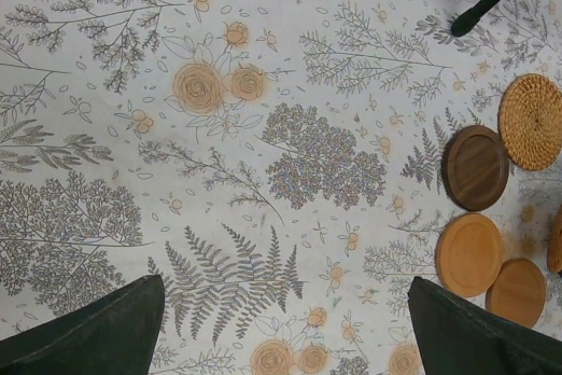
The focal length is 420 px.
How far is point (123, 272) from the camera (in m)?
0.320
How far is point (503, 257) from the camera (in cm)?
47.2
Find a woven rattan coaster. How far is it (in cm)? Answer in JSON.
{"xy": [532, 119], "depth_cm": 47.0}
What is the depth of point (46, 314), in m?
0.302
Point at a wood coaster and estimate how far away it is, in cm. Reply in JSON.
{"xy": [469, 251], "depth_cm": 44.8}
